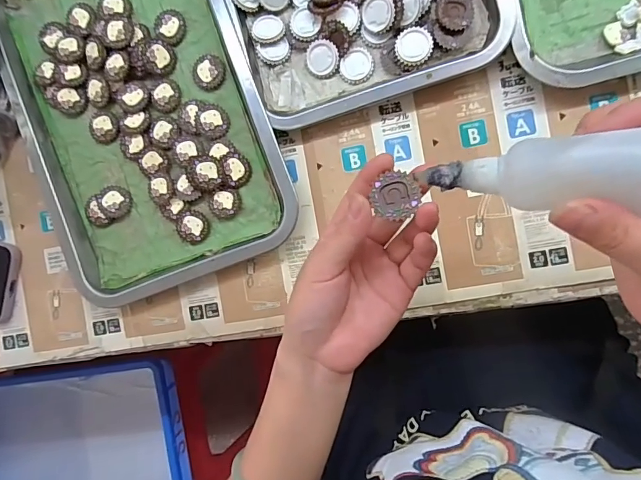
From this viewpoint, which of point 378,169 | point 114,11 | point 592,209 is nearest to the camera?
point 592,209

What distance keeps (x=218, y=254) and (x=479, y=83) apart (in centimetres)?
25.1

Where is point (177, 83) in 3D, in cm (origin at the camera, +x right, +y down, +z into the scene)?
(-12.4, -13.6, 38.0)

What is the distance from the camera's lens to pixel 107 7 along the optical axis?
0.38 metres

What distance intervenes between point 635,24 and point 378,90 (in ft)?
0.62

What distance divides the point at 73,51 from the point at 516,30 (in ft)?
1.21

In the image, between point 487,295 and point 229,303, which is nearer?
point 487,295

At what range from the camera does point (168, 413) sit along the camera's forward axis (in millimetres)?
605

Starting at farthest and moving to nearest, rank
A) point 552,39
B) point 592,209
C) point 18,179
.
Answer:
point 18,179, point 552,39, point 592,209

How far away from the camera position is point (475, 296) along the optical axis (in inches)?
13.77

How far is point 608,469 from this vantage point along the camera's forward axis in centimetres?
21.1

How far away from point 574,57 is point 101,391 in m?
0.74

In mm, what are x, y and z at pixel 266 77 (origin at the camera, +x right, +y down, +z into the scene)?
(-45, -136, 366)

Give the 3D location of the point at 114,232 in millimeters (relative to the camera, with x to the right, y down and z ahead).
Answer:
(-187, -7, 398)

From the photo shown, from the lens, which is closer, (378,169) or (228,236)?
(378,169)

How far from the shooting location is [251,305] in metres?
0.38

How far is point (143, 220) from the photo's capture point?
0.39 meters

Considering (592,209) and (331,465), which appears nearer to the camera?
(592,209)

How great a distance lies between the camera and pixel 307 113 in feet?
1.15

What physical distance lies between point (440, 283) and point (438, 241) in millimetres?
34

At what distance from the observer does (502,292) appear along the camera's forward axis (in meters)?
0.35

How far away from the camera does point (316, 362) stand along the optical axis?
0.883 feet

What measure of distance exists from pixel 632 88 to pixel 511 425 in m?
0.26
